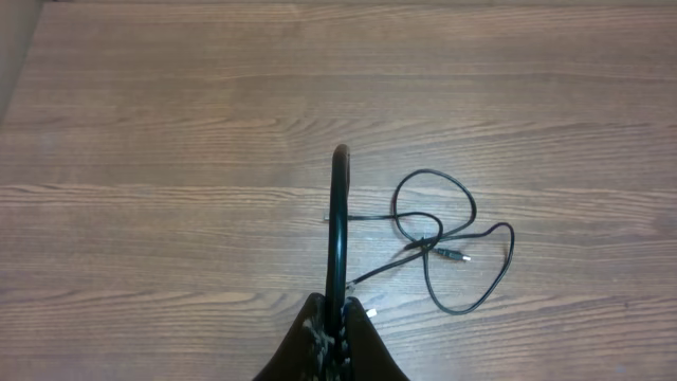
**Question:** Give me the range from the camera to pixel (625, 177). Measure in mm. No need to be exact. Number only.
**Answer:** 553

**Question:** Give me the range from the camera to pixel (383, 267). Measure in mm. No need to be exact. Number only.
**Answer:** 508

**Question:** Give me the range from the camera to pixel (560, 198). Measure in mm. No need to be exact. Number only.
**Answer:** 542

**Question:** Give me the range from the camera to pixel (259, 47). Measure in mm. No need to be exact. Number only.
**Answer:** 636

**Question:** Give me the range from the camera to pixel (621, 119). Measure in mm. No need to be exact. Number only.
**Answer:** 586

